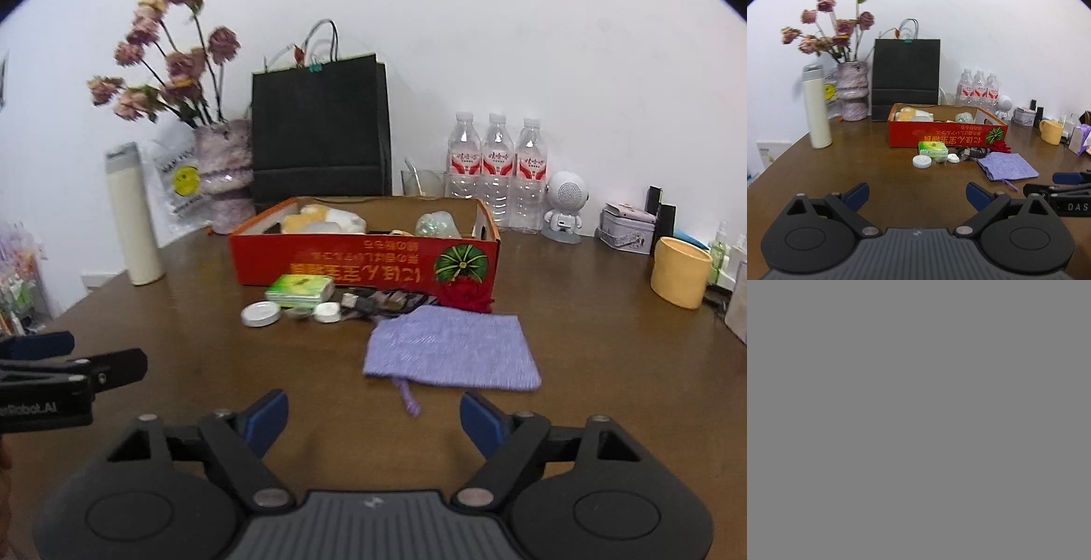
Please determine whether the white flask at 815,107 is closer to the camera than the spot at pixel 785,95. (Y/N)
Y.
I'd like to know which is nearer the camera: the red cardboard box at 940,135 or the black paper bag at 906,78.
In the comparison between the red cardboard box at 940,135 and the black paper bag at 906,78, the closer to the camera is the red cardboard box.
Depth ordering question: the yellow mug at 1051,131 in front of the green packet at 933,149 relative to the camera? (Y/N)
N.
